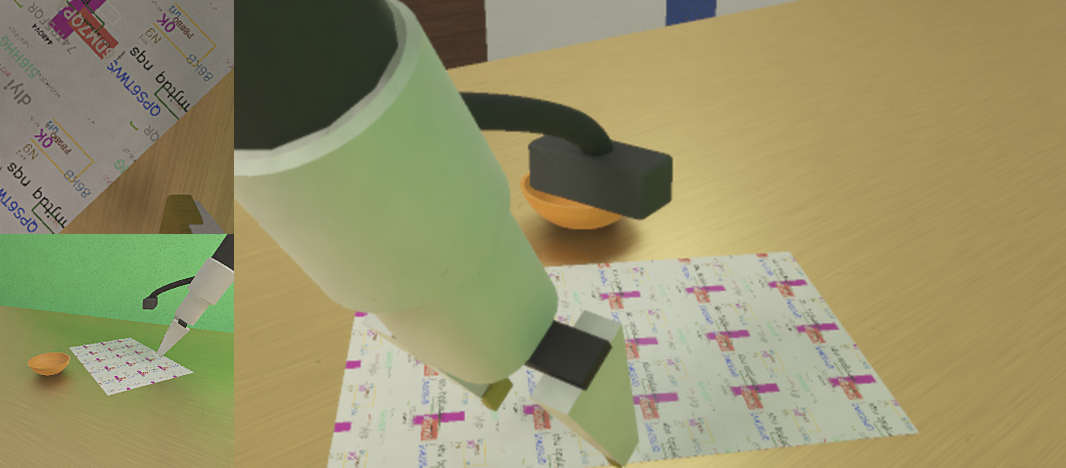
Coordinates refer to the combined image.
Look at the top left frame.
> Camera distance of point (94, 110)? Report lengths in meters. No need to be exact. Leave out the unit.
0.13
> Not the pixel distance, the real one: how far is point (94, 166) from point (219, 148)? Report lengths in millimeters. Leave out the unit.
43
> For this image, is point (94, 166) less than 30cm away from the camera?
Yes.
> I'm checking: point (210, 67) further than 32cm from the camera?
No.
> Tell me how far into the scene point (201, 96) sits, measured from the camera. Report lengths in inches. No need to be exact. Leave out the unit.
5
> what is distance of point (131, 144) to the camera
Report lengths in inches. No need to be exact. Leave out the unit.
5
